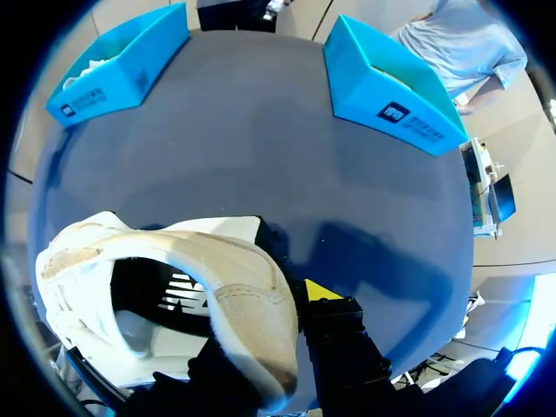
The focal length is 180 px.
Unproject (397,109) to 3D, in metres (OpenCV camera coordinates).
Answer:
(0.206, -0.202, 0.264)

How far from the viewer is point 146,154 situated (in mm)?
228

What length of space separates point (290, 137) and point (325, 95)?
0.498ft

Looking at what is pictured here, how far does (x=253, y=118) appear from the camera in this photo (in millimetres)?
282

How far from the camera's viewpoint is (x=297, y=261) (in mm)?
267

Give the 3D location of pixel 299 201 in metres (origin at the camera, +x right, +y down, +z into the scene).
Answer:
(0.014, -0.020, 0.280)

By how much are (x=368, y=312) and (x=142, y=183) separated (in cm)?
45.7

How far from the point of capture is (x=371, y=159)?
330 mm

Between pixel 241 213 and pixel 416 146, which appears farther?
pixel 416 146

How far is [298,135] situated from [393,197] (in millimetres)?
224

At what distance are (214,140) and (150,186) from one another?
0.129 m

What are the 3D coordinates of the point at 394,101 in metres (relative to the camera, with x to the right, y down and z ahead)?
(0.190, -0.205, 0.246)

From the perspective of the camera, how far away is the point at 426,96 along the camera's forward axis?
15.26 inches

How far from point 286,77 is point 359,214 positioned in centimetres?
32.1

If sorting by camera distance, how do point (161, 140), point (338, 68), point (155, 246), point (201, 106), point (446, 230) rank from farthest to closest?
point (446, 230) > point (338, 68) > point (201, 106) > point (161, 140) > point (155, 246)

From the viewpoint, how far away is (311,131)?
12.01 inches

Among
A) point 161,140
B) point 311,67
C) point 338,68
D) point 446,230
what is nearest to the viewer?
point 161,140

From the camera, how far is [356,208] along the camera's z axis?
0.998 feet

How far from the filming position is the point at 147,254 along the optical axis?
69 mm

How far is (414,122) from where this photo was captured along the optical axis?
291 mm

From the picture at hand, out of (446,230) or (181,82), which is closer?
(181,82)

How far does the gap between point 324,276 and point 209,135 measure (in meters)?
0.295
